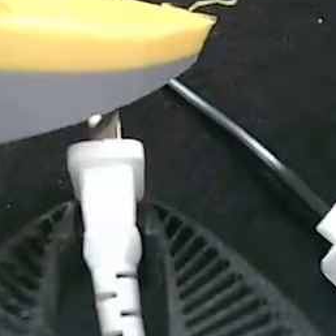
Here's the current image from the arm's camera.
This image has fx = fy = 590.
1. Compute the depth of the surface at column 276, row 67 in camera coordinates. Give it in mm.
~211mm
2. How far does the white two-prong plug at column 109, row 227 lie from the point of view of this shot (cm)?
~12cm
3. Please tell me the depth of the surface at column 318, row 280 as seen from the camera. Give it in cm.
~18cm
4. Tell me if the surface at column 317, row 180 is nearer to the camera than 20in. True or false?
True
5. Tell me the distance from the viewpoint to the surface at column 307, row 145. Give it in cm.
~20cm
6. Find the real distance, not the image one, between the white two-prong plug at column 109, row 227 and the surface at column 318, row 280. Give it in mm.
~90mm
